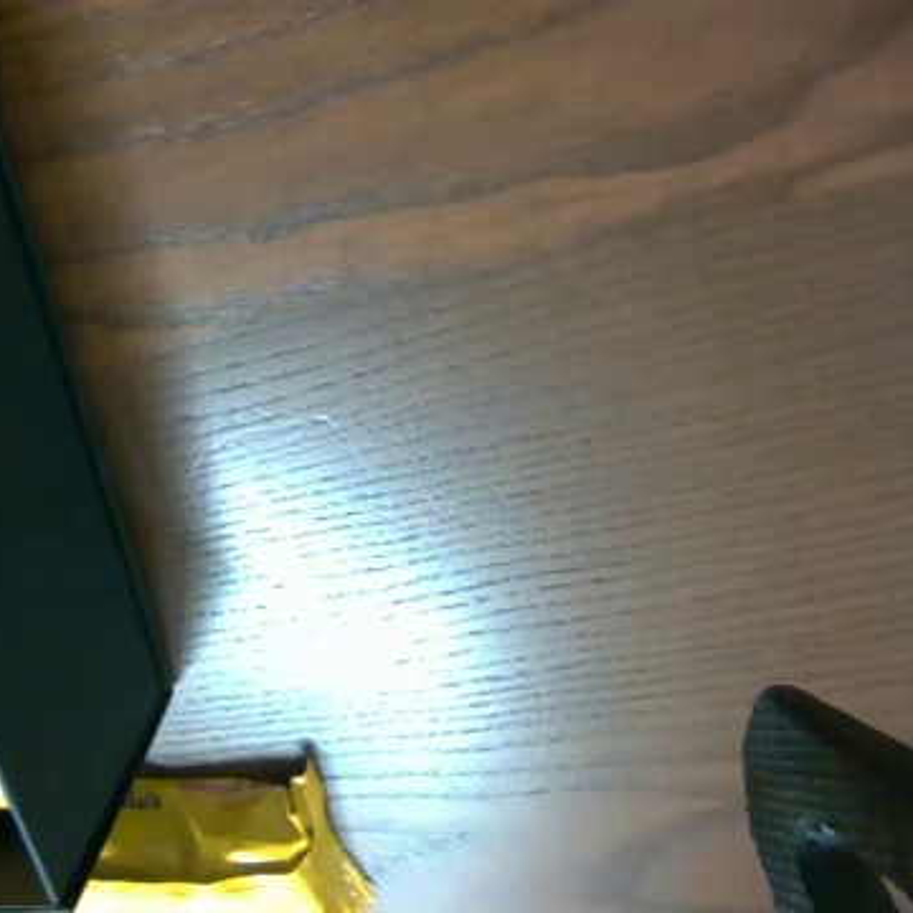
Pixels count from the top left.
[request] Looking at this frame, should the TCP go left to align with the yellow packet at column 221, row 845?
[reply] Yes
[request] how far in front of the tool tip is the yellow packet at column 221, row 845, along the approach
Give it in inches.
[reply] 4.3 in
